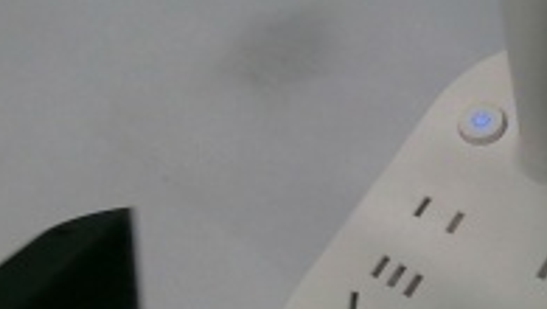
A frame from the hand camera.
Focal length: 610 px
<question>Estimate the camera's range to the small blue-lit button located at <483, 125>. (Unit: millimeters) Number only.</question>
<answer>196</answer>
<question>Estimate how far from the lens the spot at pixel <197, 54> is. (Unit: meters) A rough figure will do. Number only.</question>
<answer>0.33</answer>
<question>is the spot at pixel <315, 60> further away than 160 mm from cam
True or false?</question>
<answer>True.</answer>
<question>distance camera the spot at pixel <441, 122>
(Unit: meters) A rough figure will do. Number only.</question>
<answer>0.21</answer>
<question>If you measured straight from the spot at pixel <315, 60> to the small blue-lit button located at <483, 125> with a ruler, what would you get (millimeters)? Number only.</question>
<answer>113</answer>
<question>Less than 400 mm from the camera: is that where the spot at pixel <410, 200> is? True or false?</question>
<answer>True.</answer>
